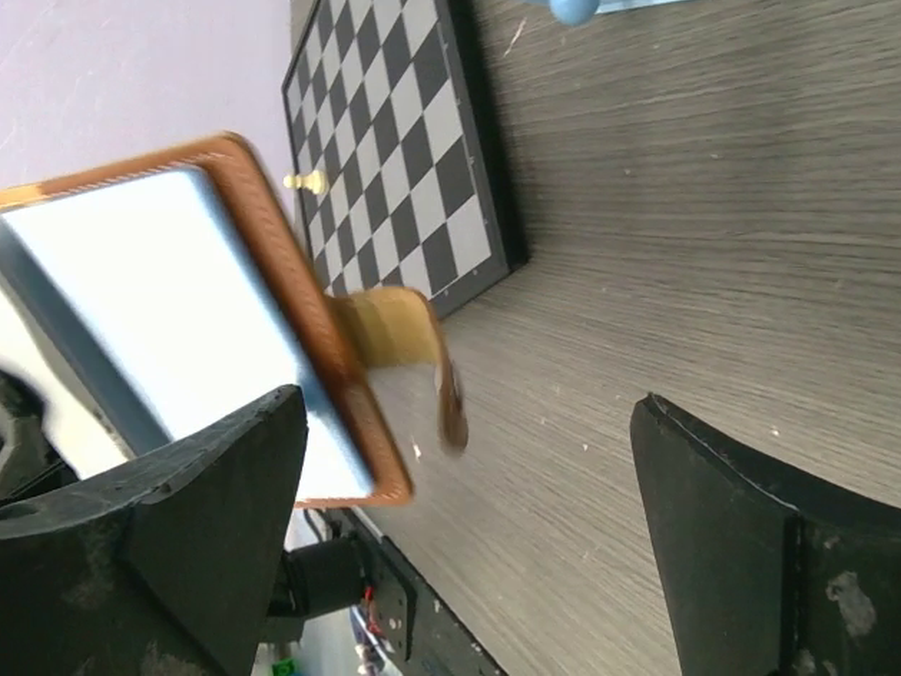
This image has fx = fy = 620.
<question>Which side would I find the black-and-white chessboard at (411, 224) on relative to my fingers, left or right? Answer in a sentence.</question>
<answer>In the photo, the black-and-white chessboard at (411, 224) is found to the left of the gripper.</answer>
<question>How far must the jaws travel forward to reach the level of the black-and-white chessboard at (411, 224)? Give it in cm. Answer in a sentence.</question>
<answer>In the pointing direction, the distance still to close between the jaws and the black-and-white chessboard at (411, 224) is 22.6 centimetres.</answer>
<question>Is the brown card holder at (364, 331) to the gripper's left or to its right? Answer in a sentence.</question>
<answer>To grasp the brown card holder at (364, 331), the jaws have to slide left.</answer>
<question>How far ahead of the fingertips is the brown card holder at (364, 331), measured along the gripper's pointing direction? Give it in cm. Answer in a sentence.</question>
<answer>The brown card holder at (364, 331) lies ahead of the gripper tips, along the gripper axis, by 1.0 centimetres.</answer>
